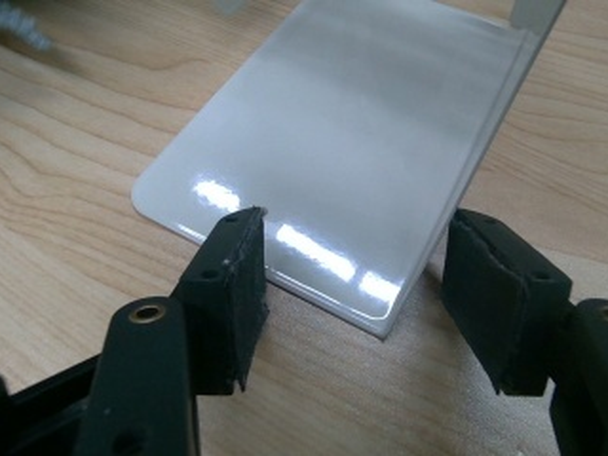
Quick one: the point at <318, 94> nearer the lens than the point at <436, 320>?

no

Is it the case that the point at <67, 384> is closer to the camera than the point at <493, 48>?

yes

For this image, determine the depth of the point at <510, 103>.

14.0 cm

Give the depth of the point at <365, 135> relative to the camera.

13.3 cm

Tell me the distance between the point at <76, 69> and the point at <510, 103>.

15.7 cm

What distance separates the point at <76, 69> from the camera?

15.5 cm

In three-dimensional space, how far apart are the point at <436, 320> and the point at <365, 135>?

6.2 cm

